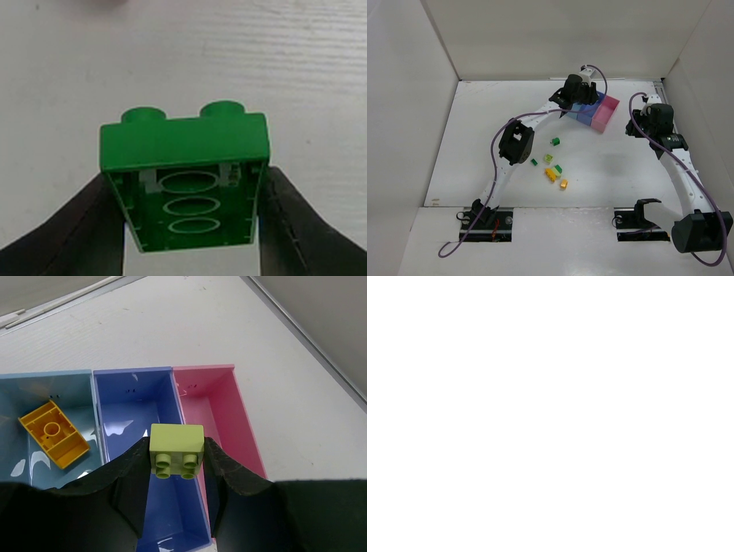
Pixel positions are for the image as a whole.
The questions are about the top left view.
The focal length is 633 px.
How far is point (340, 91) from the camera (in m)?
0.326
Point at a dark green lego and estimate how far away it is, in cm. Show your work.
Pixel: (185, 147)
Edges: (108, 182), (267, 170)
Span in the image = √((267 − 108)² + (182 − 170)²) = 159 px
True span ≈ 3.2 cm
Depth = focal length × true span / span in the image = 633 × 3.2 / 159 = 12.7 cm
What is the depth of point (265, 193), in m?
0.126
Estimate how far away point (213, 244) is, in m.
0.166
